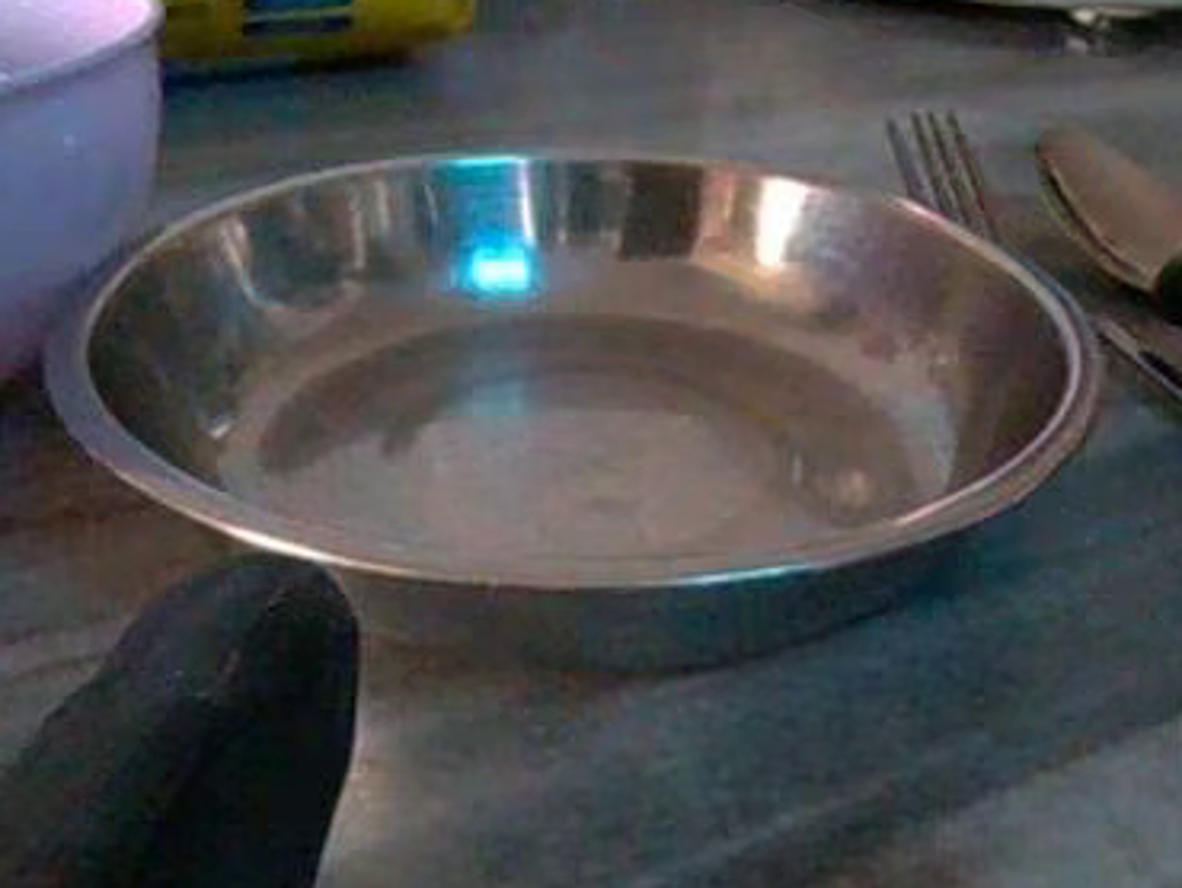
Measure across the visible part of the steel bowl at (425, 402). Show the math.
True size ≈ 14.2 cm
Opposite edges: (45, 381), (1085, 439)
Size in pixels = √((1085 - 45)² + (439 - 381)²) = 1042 px
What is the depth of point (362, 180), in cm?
23.9
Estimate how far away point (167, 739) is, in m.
0.072
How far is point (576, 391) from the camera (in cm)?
23.6
